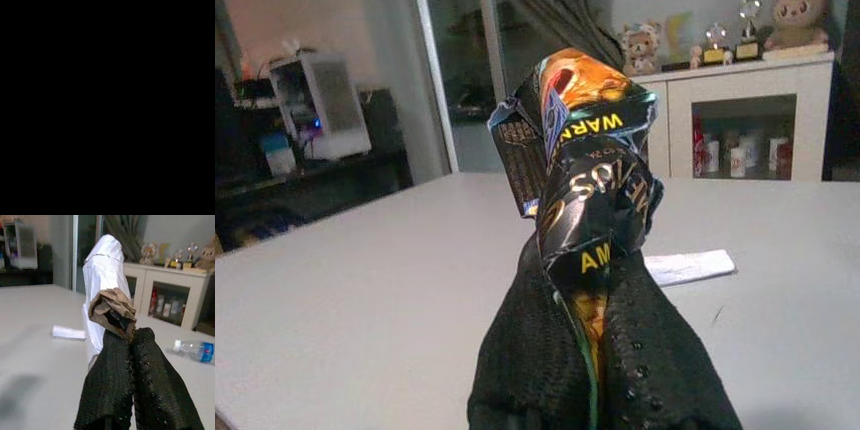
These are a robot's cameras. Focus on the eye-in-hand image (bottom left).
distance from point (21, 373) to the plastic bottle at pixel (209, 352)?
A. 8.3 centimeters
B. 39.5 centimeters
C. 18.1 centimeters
B
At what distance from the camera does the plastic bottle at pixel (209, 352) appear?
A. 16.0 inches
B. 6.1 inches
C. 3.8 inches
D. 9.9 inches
A
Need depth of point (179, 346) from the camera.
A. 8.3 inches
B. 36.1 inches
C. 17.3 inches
C
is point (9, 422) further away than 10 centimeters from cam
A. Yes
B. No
A
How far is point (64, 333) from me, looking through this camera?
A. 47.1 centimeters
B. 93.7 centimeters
A
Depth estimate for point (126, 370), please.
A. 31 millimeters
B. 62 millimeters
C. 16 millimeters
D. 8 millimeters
B
